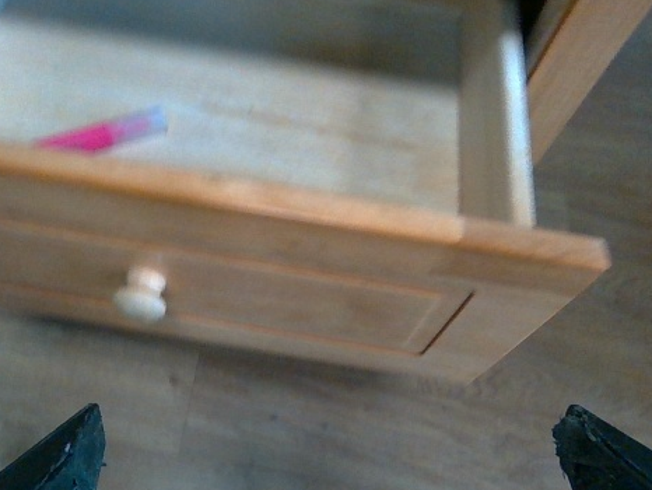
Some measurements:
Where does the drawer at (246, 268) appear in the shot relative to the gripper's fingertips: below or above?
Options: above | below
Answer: above
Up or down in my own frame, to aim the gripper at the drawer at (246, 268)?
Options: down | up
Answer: down
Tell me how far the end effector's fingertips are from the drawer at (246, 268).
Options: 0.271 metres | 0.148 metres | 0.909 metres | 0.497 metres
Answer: 0.148 metres
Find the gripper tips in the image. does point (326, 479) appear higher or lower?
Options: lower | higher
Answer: lower
